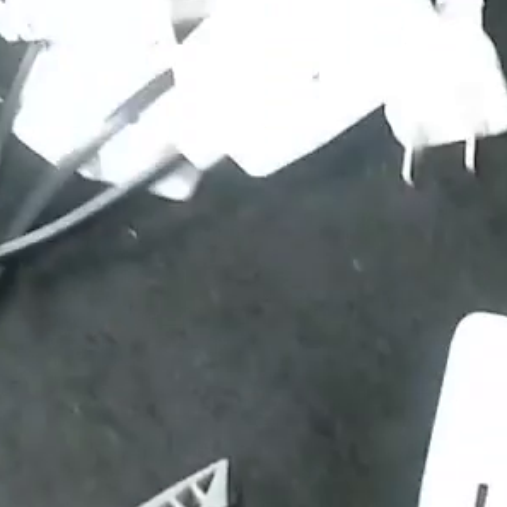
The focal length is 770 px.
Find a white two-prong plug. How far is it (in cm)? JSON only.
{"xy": [449, 98], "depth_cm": 15.8}
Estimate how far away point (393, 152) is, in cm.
16.5
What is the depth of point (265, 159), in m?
0.168
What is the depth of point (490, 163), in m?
0.156
